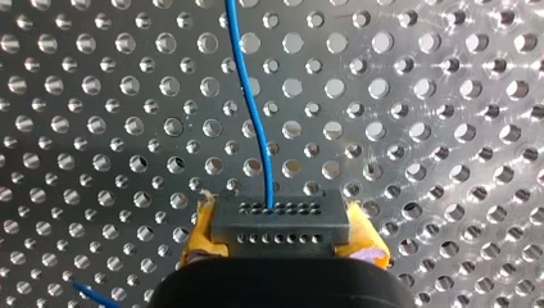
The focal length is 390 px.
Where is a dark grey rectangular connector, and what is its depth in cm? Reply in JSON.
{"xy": [299, 229], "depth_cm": 12.4}
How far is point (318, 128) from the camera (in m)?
0.187
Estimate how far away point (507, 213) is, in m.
0.189
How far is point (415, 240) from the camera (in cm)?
19.8
